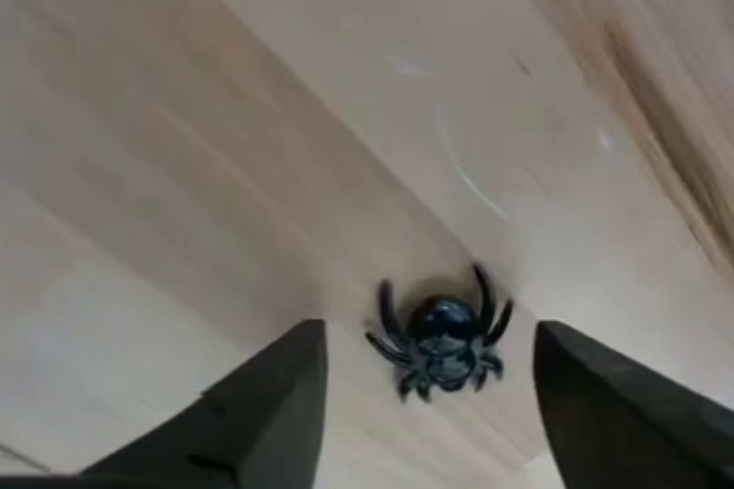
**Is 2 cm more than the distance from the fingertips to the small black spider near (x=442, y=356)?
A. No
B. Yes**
B

